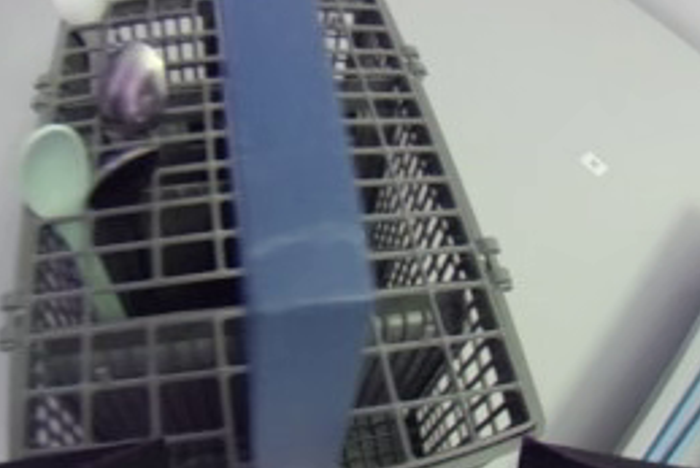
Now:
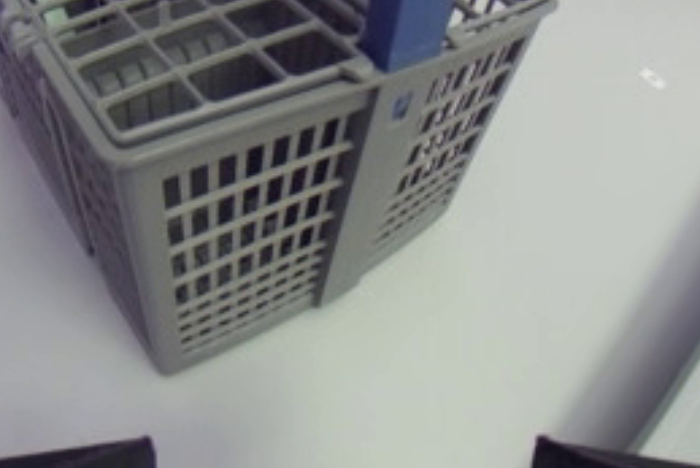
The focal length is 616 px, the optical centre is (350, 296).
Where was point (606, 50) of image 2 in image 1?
[545, 135]
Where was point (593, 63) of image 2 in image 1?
[528, 156]
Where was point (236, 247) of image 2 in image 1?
out of view
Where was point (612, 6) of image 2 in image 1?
[559, 74]
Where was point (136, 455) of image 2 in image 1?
on the gripper
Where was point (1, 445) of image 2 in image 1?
out of view
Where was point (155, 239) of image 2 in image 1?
out of view
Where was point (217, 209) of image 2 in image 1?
out of view
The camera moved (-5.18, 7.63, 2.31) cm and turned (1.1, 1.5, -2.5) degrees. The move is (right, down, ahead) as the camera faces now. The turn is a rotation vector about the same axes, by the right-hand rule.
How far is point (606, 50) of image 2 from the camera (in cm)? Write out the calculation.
Match in image 1: (545, 135)
Lens distortion: too large to triangulate
Depth by eye ≈ 38.4 cm
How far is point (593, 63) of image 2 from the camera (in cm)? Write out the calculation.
Match in image 1: (528, 156)
Lens distortion: too large to triangulate
Depth by eye ≈ 37.0 cm
